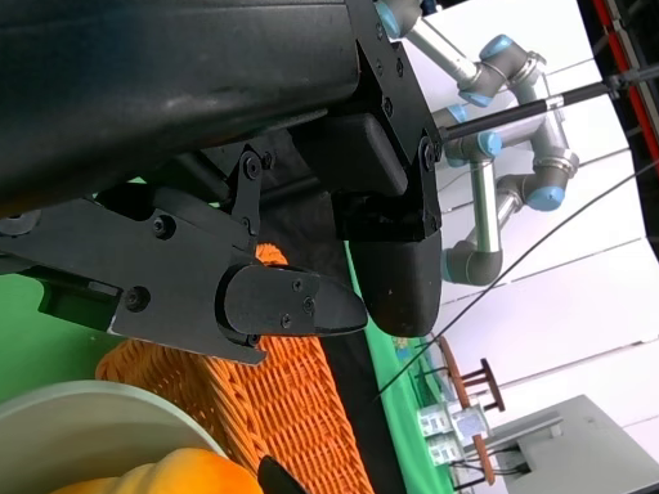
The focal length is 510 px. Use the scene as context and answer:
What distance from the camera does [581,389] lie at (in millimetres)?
2009

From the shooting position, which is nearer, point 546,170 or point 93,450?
point 93,450

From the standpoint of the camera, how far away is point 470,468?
1136 millimetres

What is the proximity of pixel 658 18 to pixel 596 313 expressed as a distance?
2641 mm

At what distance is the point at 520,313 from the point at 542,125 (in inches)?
30.76

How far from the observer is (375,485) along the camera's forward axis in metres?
0.886

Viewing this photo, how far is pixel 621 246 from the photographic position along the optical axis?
1904 mm

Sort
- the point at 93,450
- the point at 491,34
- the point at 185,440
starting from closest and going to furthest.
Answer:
the point at 93,450
the point at 185,440
the point at 491,34

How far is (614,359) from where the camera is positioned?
1.977 metres

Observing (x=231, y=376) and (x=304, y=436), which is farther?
(x=304, y=436)

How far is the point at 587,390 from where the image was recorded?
6.585 ft

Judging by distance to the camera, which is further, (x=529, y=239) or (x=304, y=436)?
(x=529, y=239)

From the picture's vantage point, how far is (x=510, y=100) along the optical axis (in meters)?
1.703

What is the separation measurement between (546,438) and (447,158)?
868 millimetres

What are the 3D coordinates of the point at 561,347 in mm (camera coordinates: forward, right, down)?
(1994, 950, 414)

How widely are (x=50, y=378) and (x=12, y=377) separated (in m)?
0.022

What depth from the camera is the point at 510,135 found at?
1.636m

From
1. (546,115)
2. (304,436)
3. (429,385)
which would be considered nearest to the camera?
(304,436)

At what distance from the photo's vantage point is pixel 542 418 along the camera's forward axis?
141.4 cm

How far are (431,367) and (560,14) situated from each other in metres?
1.459

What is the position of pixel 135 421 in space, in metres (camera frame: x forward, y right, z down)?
(0.164, -0.060, 0.055)

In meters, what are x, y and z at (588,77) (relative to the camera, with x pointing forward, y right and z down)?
(1.853, 1.008, -0.658)

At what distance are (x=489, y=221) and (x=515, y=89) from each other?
520 mm
